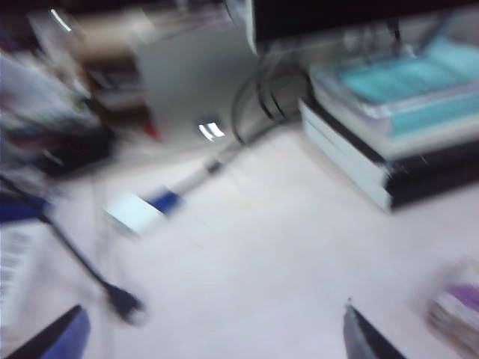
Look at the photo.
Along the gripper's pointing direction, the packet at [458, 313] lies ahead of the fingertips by 12.1 centimeters.
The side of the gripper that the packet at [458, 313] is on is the right.
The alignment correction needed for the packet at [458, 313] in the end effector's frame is 17.6 centimeters right and 14.3 centimeters down.
